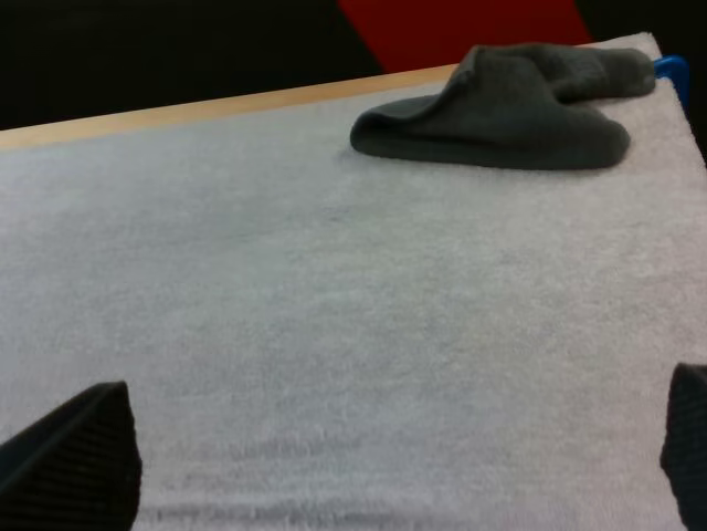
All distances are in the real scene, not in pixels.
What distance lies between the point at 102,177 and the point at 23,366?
0.794ft

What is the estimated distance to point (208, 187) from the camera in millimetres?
651

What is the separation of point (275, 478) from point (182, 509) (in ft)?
0.20

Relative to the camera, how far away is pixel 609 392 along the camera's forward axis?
41.0 centimetres

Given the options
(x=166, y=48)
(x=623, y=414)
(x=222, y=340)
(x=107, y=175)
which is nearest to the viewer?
(x=623, y=414)

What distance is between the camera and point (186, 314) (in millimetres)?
536

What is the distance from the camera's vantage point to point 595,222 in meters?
0.51

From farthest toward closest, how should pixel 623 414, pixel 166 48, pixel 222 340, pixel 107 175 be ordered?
pixel 166 48, pixel 107 175, pixel 222 340, pixel 623 414

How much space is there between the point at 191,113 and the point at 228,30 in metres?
0.34

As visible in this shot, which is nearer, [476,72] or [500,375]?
[500,375]

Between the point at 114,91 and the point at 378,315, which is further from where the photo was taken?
the point at 114,91

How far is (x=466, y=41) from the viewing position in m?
1.07

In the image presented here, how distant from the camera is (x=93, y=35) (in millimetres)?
1020

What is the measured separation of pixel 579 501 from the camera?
37.0 cm

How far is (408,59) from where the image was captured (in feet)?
3.60

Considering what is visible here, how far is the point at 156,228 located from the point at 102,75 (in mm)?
537

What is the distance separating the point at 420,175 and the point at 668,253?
0.705 feet

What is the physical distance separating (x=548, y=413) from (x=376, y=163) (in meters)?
0.30

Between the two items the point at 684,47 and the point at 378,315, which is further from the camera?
the point at 684,47

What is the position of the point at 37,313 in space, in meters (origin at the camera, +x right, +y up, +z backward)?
(-0.275, -0.032, -0.576)

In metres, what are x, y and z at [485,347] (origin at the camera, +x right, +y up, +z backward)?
(0.083, -0.048, -0.452)

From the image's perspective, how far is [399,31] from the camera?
3.491 ft

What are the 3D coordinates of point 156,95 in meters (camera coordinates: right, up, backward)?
(-0.322, 0.283, -1.063)
